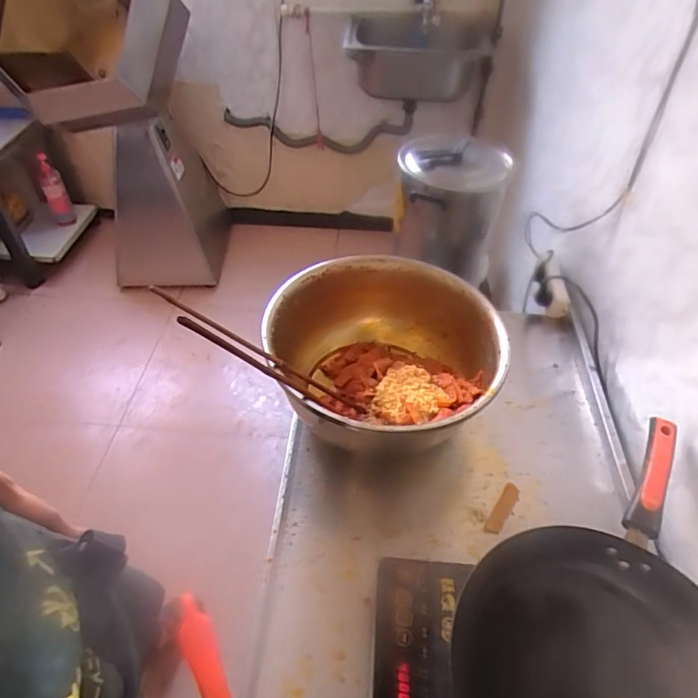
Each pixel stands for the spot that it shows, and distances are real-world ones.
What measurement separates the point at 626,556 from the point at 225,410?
1.405m

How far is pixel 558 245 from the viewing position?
1210 millimetres

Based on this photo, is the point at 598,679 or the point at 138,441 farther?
the point at 138,441

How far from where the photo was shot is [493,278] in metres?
1.712

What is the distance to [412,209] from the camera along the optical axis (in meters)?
1.165

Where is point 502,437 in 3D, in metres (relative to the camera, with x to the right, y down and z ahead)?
(0.269, 0.154, 0.907)

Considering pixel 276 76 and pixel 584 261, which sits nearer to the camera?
pixel 584 261

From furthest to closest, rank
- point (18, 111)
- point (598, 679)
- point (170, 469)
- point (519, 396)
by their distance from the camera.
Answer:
point (18, 111), point (170, 469), point (519, 396), point (598, 679)

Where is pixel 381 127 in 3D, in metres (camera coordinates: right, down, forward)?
(0.128, -0.863, 2.020)

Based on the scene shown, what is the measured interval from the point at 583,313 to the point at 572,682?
0.686 m

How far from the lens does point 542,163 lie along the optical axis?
1.340 meters

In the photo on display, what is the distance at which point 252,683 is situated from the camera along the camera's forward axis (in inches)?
25.80

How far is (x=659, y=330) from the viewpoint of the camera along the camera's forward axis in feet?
2.599

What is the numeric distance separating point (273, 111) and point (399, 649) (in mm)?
2055

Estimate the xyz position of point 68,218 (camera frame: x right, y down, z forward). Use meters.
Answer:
(-1.203, -0.558, 2.231)

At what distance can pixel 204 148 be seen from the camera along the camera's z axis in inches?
89.08

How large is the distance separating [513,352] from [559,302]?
0.541 ft

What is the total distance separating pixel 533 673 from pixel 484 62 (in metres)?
1.781

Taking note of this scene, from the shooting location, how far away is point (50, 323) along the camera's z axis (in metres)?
2.042

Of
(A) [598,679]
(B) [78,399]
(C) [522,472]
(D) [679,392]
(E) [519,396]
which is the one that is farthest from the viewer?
(B) [78,399]

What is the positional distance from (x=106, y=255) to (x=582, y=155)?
1.902m

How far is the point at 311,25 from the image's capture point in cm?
176.7

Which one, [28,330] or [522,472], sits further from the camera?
[28,330]
